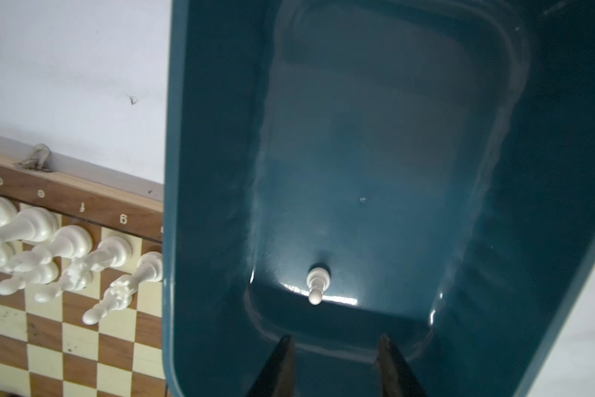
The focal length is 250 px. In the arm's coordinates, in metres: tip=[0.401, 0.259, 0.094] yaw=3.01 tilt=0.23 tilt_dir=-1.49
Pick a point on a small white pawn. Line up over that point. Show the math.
Small white pawn: pixel (43, 275)
Going straight down, the gripper lands at: (337, 257)
Error right in the image ≈ -0.186 m
Error up in the image ≈ -0.006 m
Image right, in the arm's axes = (cos(yaw), sin(yaw)) = (cos(3.01), sin(3.01)) = (-0.991, 0.131)
Image up, in the arm's axes = (-sin(yaw), cos(yaw)) = (-0.131, -0.991)
Move = error right × image right + error up × image up = -0.186 × (-0.991, 0.131) + (-0.006) × (-0.131, -0.991) = (0.185, -0.018) m
New position = tip + move = (0.401, 0.259) + (0.185, -0.018) = (0.586, 0.241) m
Distance to move = √(0.185² + (-0.018)²) = 0.186 m
Lined up to begin with (within 0.02 m)? 0.186 ≥ 0.02, so no
